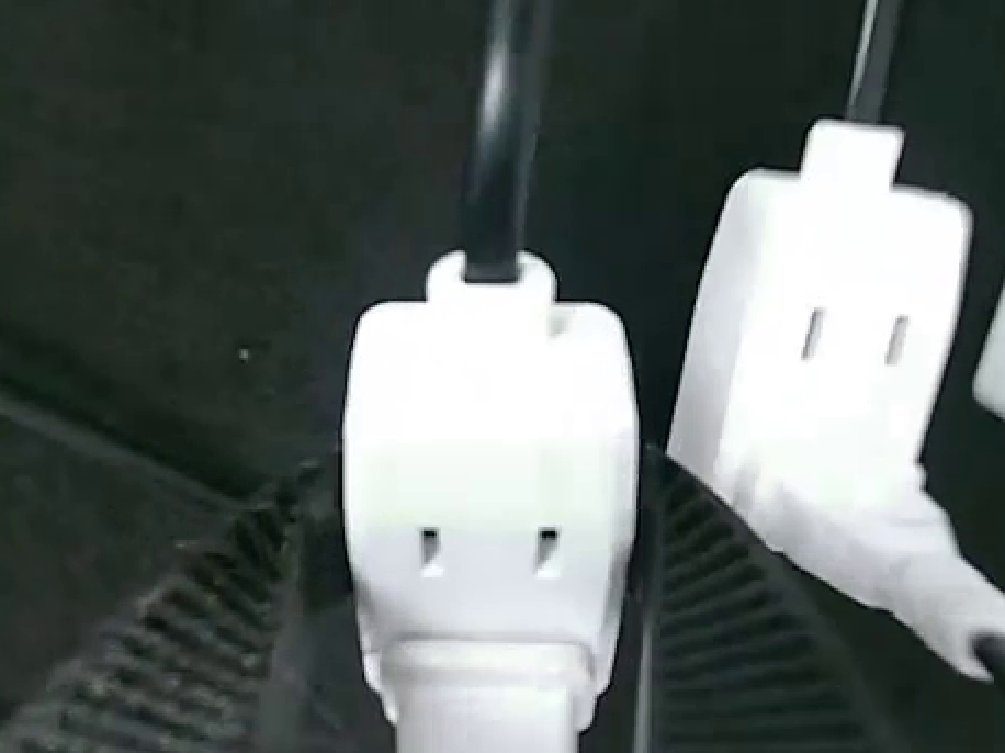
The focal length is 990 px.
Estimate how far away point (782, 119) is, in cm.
14.3
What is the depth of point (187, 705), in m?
0.09
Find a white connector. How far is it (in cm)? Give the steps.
Location: (826, 315)
Edges: (669, 437), (936, 392)
Size in pixels = sqrt((936 - 669)**2 + (437 - 392)**2) = 271 px
True size ~ 3.6 cm
Distance = focal length * true size / size in pixels = 990 * 3.6 / 271 = 13.2 cm
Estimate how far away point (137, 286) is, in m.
0.14
